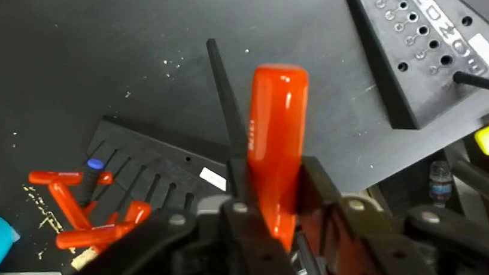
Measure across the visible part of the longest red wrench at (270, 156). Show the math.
True size ≈ 2.0 cm
Endpoints: (247, 154), (301, 160)
Size in the image = √((301 − 247)² + (160 − 154)²) = 54 px
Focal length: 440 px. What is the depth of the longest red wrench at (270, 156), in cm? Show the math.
Distance = focal length × true size ÷ size in the image = 440 × 2.0 ÷ 54 = 16.3 cm
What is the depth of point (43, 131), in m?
0.565
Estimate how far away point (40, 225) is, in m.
0.600
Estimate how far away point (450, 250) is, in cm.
11.1
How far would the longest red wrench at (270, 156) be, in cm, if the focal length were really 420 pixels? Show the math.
Distance = focal length × true size ÷ size in the image = 420 × 2.0 ÷ 54 = 15.6 cm
